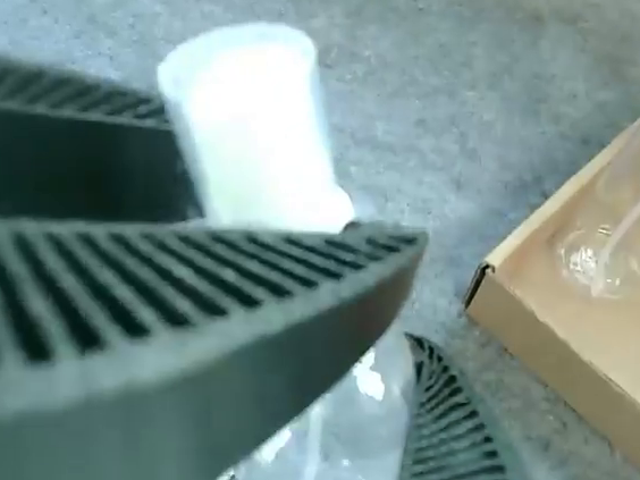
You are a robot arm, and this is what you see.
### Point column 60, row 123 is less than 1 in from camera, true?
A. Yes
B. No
B.

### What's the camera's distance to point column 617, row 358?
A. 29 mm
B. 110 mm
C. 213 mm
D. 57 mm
C.

